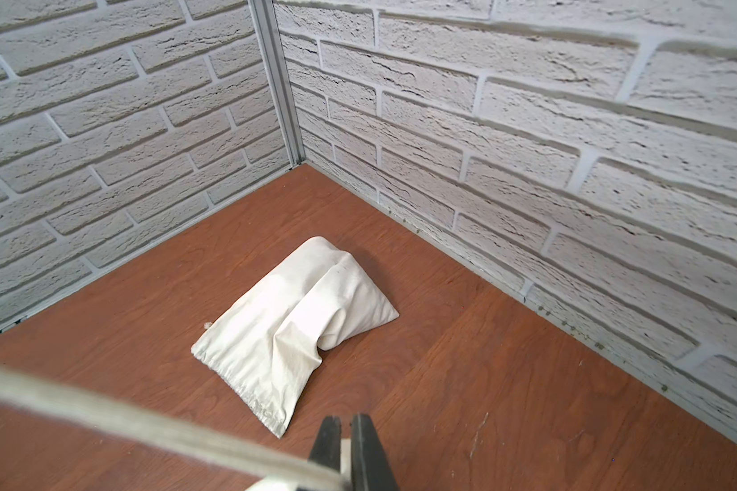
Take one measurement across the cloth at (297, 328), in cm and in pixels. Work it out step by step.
Real size ~ 22.3 cm
Edges: (235, 392), (359, 266)
Size in pixels = sqrt((359 - 235)**2 + (392 - 266)**2) = 177 px
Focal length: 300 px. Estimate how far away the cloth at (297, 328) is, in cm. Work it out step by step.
Distance from the camera = focal length * real size / size in pixels = 300 * 22.3 / 177 = 37.8 cm
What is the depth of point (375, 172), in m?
0.607
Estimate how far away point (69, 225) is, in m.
0.572
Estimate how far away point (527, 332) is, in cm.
40.8
